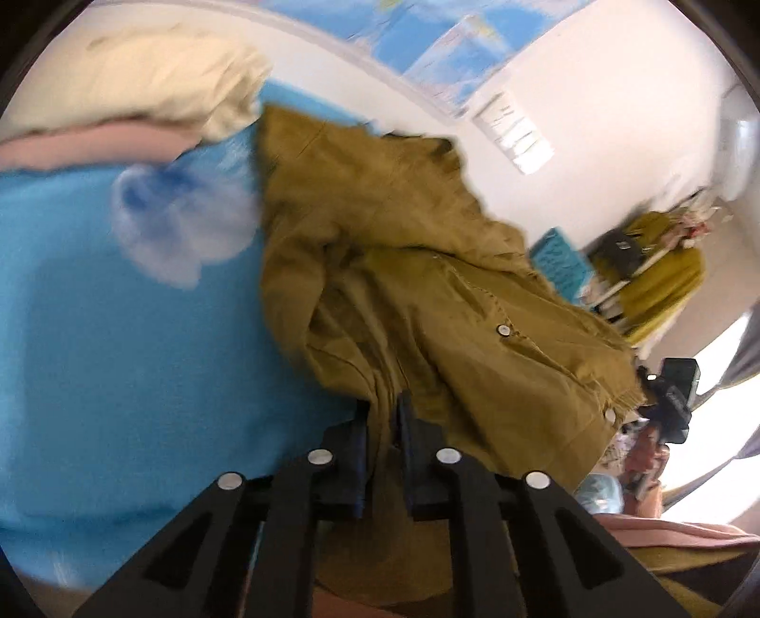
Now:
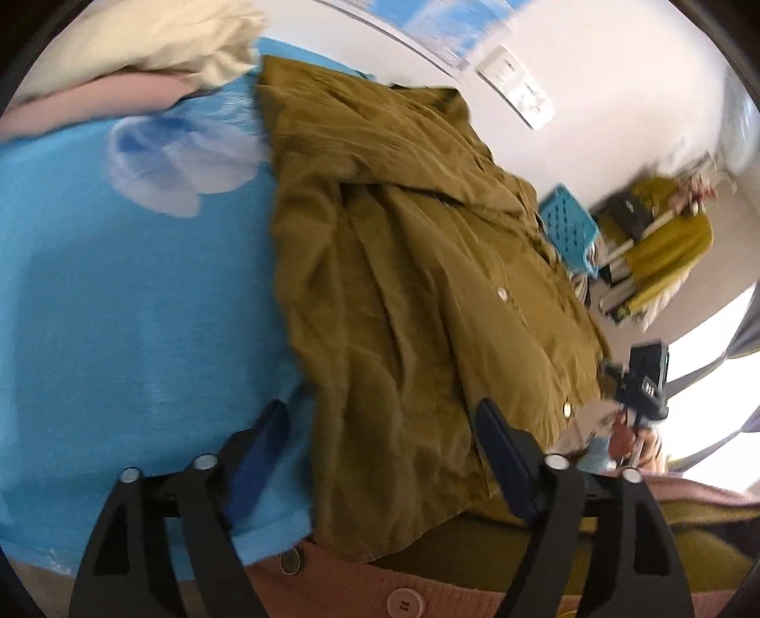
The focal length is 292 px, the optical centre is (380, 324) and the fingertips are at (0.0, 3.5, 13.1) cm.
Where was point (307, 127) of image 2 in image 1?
[294, 190]
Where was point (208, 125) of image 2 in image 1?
[210, 182]
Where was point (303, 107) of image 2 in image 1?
[294, 167]
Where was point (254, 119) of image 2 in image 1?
[253, 172]
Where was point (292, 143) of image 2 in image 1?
[281, 206]
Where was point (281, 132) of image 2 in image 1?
[273, 194]
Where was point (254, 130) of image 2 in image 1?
[253, 188]
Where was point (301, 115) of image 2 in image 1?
[291, 177]
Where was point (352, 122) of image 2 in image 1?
[338, 184]
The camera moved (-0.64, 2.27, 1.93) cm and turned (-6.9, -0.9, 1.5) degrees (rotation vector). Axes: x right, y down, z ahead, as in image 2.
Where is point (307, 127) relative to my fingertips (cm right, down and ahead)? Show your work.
Match in image 1: (294, 190)
Lens distortion: too large to triangulate
Estimated depth ≈ 18.3 cm
Right of the camera ≈ -5.6 cm
Down from the camera ≈ -15.2 cm
Offset = (right, down, depth) - fingertips = (-5.6, -15.2, 18.3) - (0.0, 3.5, 13.1) = (-5.6, -18.7, 5.2) cm
Between the fingers? no
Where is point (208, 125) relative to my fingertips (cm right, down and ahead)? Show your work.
Match in image 1: (210, 182)
Lens distortion: too large to triangulate
Estimated depth ≈ 17.2 cm
Right of the camera ≈ -14.6 cm
Down from the camera ≈ -16.8 cm
Offset = (right, down, depth) - fingertips = (-14.6, -16.8, 17.2) - (0.0, 3.5, 13.1) = (-14.6, -20.3, 4.1) cm
Between the fingers? no
